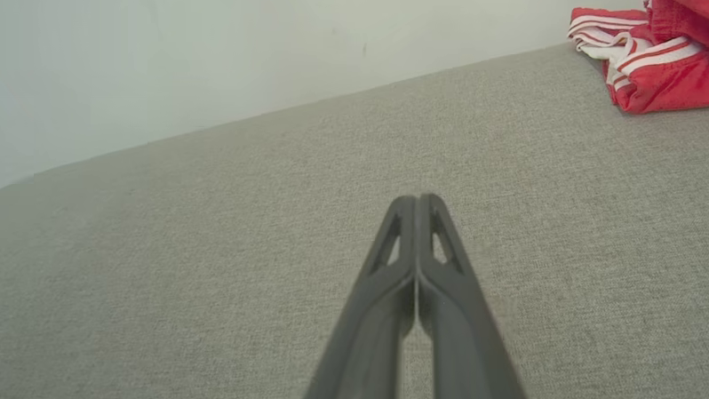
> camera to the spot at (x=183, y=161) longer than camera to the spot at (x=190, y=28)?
No
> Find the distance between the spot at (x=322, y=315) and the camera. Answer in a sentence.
It's 23.6 centimeters away.
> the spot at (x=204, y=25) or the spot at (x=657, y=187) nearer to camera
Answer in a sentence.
It's the spot at (x=657, y=187).
